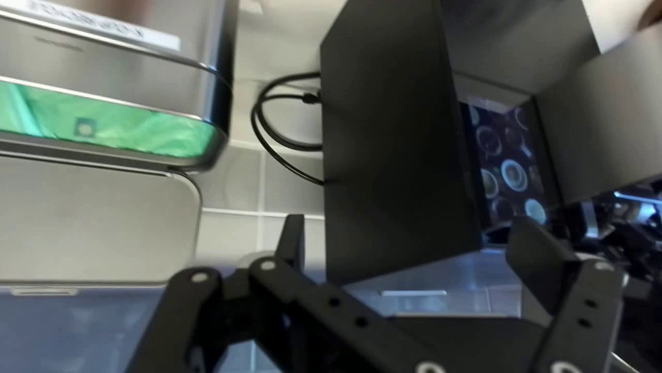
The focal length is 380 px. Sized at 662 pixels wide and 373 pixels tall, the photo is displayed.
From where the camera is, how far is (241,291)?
11.2cm

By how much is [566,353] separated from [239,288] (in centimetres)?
8.2

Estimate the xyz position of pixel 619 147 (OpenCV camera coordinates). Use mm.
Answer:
(167, -24, 221)

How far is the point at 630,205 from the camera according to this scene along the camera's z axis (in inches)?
9.66

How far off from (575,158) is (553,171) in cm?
1.7

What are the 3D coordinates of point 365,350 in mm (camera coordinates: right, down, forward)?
(6, 32, 74)

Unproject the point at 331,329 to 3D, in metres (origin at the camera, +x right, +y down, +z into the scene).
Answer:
(0.000, 0.031, 0.082)

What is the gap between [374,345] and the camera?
0.075 m

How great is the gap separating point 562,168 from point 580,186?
0.016 meters

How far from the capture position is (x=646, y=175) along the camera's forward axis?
0.211 meters

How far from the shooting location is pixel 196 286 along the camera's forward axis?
103 millimetres

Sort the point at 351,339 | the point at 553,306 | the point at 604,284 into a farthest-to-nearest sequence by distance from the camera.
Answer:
the point at 553,306
the point at 604,284
the point at 351,339

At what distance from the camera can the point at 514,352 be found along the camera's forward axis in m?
0.084

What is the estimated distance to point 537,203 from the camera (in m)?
0.251

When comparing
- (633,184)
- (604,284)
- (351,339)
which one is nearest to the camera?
(351,339)

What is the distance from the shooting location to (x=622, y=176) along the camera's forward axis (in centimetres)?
22.0

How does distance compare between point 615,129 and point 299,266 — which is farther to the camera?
point 615,129

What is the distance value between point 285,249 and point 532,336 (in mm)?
75

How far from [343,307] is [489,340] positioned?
0.034 m

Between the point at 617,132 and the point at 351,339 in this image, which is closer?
the point at 351,339

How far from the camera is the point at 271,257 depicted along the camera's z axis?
0.391ft

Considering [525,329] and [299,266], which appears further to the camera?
[299,266]

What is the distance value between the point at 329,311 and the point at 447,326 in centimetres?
2.9
